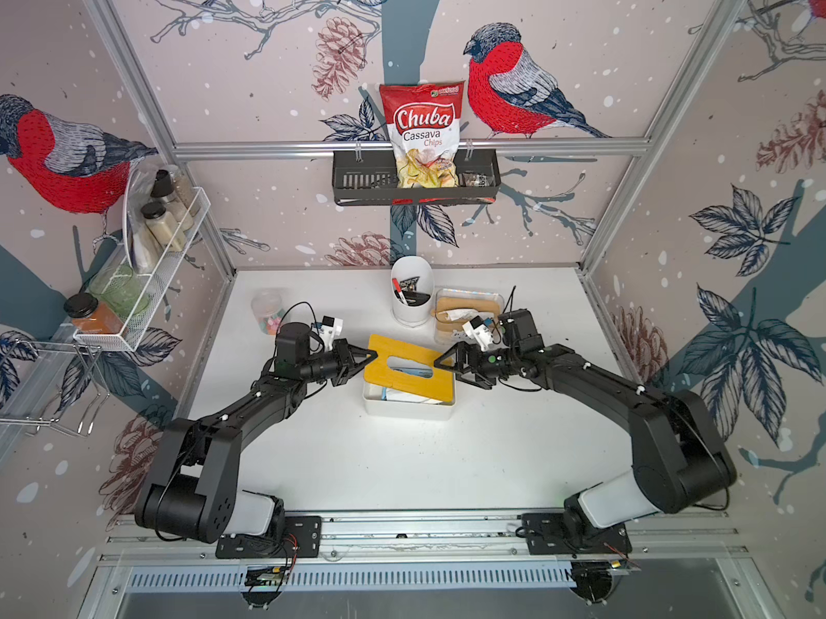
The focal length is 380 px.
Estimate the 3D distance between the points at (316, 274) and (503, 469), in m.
0.786
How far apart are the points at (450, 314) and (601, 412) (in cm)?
45.5
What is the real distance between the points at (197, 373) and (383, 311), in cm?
55.0
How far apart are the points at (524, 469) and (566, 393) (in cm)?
32.0
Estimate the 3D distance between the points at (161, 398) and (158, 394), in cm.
1.9
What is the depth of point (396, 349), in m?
0.839
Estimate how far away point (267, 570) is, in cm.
72.6
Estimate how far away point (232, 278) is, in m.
1.262
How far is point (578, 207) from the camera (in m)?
1.134
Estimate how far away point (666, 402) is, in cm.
48.6
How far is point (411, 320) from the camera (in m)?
1.068
